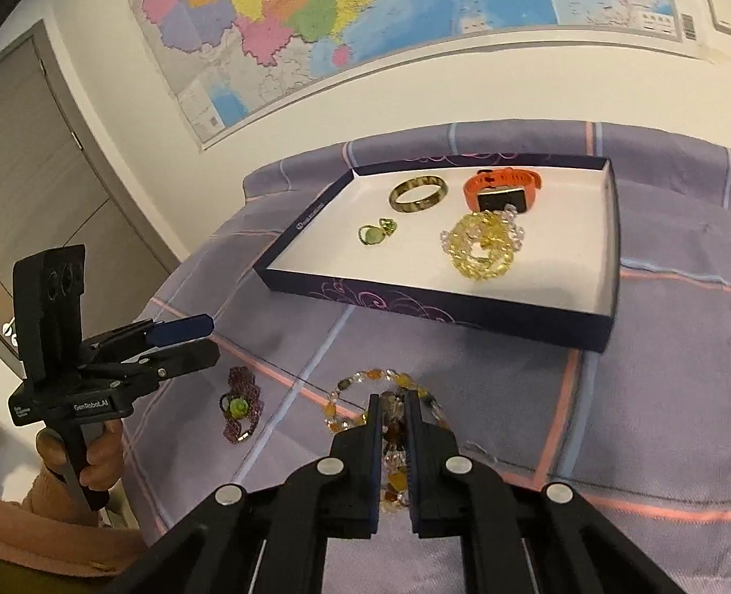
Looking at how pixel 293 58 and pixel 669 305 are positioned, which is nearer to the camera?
pixel 669 305

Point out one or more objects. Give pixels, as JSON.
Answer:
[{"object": "amber-and-clear bead necklace", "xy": [372, 380]}]

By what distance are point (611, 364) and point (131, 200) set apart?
1614 millimetres

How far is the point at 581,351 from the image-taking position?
149 mm

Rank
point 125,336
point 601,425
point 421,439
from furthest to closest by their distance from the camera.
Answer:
point 125,336 → point 601,425 → point 421,439

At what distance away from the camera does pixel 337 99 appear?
423 mm

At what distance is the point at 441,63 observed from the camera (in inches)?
12.05

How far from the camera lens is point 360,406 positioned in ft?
0.605

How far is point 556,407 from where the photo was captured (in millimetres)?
136

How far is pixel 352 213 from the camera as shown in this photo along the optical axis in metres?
0.362

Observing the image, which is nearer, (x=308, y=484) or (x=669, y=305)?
(x=308, y=484)

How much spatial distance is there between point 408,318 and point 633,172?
0.286 m

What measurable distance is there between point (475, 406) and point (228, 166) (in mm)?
769

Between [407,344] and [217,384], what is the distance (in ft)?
0.558

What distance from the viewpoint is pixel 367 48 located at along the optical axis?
1.093ft

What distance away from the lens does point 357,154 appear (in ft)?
1.480

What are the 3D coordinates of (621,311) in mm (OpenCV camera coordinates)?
(153, 5, 152)

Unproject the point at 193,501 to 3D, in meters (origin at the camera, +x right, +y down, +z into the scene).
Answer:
(-0.129, 0.144, 0.178)
